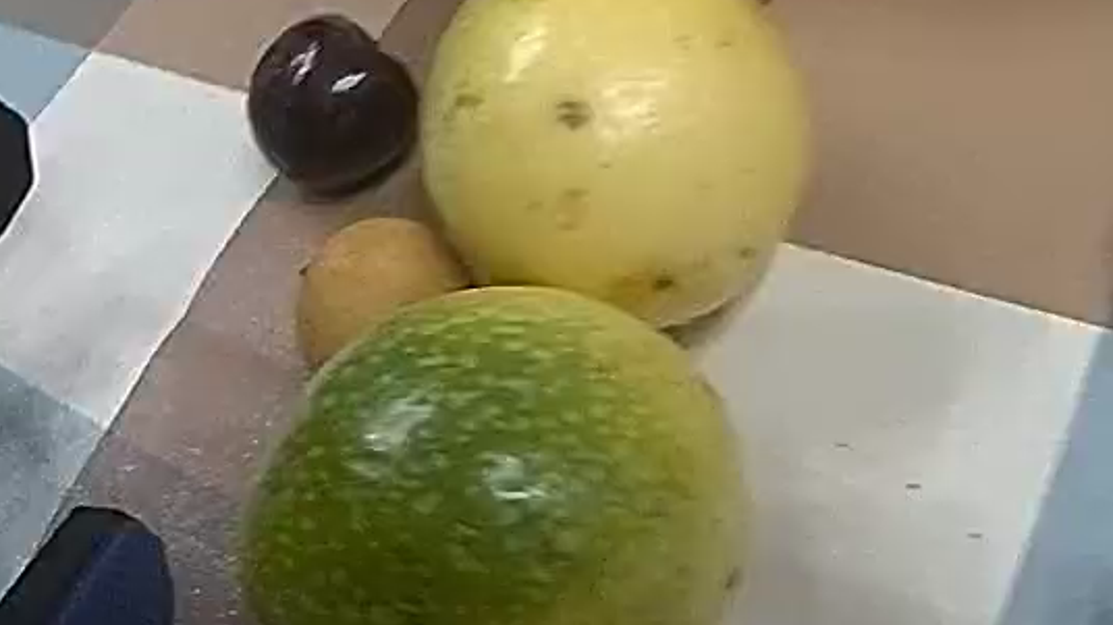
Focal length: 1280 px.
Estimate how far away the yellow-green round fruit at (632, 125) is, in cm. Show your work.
Actual span: about 5.5 cm
Endpoints: (427, 73), (806, 170)
Apparent span = sqrt((806 - 427)^2 + (170 - 73)^2) = 391 px
Distance from the camera = focal length * actual span / apparent span = 1280 * 5.5 / 391 = 18.0 cm
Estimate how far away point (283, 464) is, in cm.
14.2
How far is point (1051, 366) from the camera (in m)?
0.18
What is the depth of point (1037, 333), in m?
0.19
